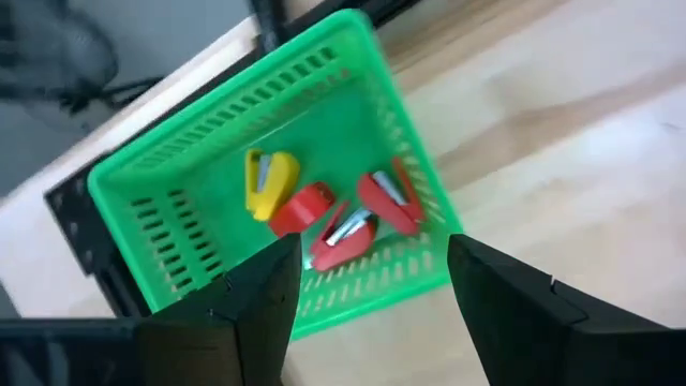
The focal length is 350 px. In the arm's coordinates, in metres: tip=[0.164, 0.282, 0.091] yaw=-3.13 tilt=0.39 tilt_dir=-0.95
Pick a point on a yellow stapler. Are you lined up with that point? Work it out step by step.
Yellow stapler: at (268, 182)
Where the gripper would land: (397, 228)
Error right in the picture ≈ -0.069 m
Error up in the picture ≈ 0.024 m
Picture right, in the arm's axes = (cos(yaw), sin(yaw)) = (cos(-3.13), sin(-3.13)) = (-1.000, -0.012)
Picture up, in the arm's axes = (-sin(yaw), cos(yaw)) = (0.012, -1.000)
Move = error right × picture right + error up × picture up = -0.069 × (-1.000, -0.012) + 0.024 × (0.012, -1.000) = (0.069, -0.023) m
Target = tip + move = (0.164, 0.282) + (0.069, -0.023) = (0.233, 0.259) m
Length of the move = √(0.069² + (-0.023)²) = 0.073 m
Lined up (within 0.02 m)? 0.073 ≥ 0.02, so no
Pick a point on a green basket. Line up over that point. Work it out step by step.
Green basket: at (193, 161)
Where the gripper would land: (397, 228)
Error right in the picture ≈ -0.115 m
Error up in the picture ≈ 0.036 m
Picture right, in the arm's axes = (cos(yaw), sin(yaw)) = (cos(-3.13), sin(-3.13)) = (-1.000, -0.012)
Picture up, in the arm's axes = (-sin(yaw), cos(yaw)) = (0.012, -1.000)
Move = error right × picture right + error up × picture up = -0.115 × (-1.000, -0.012) + 0.036 × (0.012, -1.000) = (0.115, -0.035) m
Target = tip + move = (0.164, 0.282) + (0.115, -0.035) = (0.279, 0.247) m
Length of the move = √(0.115² + (-0.035)²) = 0.120 m
Already lined up (within 0.02 m)? 0.120 ≥ 0.02, so no
